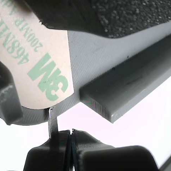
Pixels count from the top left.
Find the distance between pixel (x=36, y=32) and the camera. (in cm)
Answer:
about 8.6 cm
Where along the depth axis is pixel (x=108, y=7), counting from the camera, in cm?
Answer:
about 5.6 cm
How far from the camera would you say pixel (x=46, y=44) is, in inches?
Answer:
about 3.6 in
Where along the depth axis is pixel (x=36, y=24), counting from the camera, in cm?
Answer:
about 8.4 cm
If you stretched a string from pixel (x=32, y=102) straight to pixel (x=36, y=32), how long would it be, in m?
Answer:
about 0.030 m
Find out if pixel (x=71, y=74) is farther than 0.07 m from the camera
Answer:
yep
